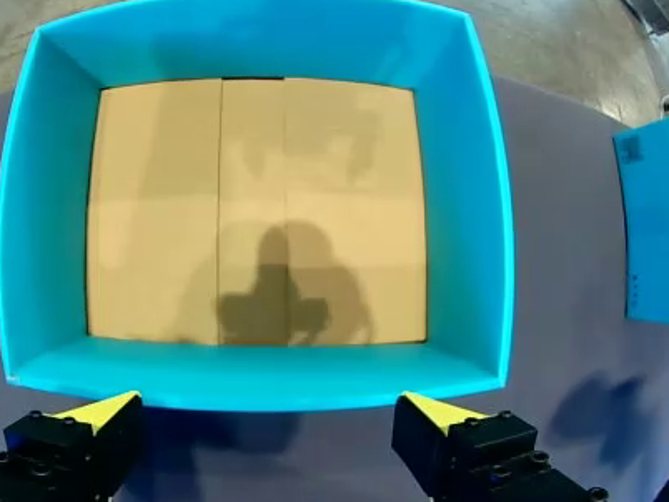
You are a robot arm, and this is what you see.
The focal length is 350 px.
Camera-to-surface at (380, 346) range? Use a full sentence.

From the viewpoint of this photo, the surface at (380, 346) is 34.1 centimeters away.

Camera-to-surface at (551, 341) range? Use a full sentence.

From the viewpoint of this photo, the surface at (551, 341) is 39.9 centimeters away.

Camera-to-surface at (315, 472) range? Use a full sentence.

From the viewpoint of this photo, the surface at (315, 472) is 33.6 centimeters away.

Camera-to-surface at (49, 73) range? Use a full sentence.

From the viewpoint of this photo, the surface at (49, 73) is 20.1 centimeters away.

